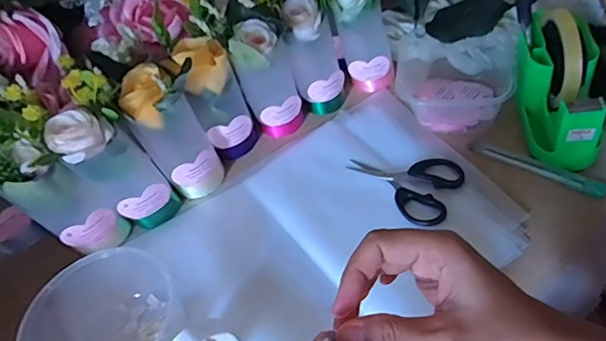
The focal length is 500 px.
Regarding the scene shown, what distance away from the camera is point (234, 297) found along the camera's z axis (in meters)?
0.449

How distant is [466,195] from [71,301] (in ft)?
1.191

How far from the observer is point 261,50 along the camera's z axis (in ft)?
1.551

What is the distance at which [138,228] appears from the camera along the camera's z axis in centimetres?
53.1

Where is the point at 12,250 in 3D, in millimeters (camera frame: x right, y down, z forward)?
(-277, 79, 554)

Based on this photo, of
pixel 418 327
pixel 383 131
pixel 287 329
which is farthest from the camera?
pixel 383 131

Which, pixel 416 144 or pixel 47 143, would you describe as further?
pixel 416 144

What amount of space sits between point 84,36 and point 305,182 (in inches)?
10.06

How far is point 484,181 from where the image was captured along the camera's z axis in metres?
0.454

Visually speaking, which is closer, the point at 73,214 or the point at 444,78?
the point at 73,214

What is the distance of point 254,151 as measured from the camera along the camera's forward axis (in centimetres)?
55.8

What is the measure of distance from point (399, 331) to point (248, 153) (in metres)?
0.347

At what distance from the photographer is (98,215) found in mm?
497

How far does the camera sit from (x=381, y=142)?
20.24 inches

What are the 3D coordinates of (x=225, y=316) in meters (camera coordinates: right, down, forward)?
(-0.062, 0.123, 0.438)

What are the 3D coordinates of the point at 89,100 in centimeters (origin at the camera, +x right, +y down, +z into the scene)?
(-16.4, -5.5, 43.7)

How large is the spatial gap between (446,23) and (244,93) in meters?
0.223

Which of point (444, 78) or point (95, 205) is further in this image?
point (444, 78)

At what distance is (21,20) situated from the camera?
493mm

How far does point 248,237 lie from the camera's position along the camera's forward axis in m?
0.488

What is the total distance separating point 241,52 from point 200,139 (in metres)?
0.102

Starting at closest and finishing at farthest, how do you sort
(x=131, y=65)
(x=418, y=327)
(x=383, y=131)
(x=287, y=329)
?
(x=418, y=327) < (x=287, y=329) < (x=131, y=65) < (x=383, y=131)

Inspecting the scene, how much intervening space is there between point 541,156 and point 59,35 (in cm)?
46.3
